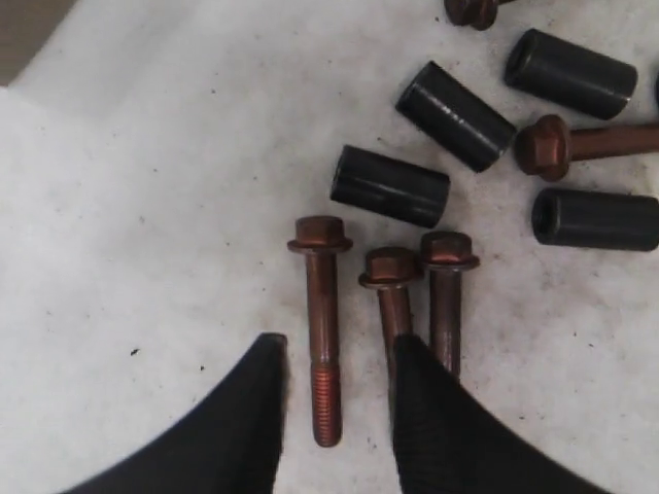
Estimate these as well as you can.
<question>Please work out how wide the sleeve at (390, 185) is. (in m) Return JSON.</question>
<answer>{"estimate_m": 0.017}</answer>
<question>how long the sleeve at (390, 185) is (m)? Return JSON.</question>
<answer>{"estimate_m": 0.034}</answer>
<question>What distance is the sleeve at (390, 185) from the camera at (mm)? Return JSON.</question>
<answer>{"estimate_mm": 150}</answer>
